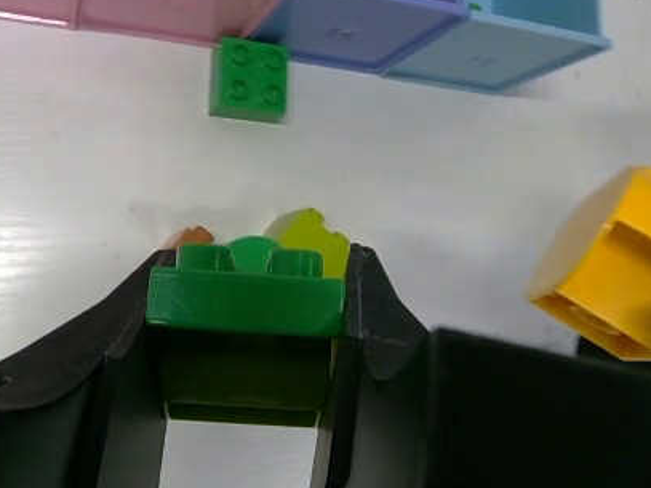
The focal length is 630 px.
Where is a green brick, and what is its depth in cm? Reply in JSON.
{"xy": [250, 71], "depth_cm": 27.8}
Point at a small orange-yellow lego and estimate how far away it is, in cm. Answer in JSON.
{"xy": [643, 255], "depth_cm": 14.1}
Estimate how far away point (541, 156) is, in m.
0.346
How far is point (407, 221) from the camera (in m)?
0.313
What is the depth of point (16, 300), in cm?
25.2
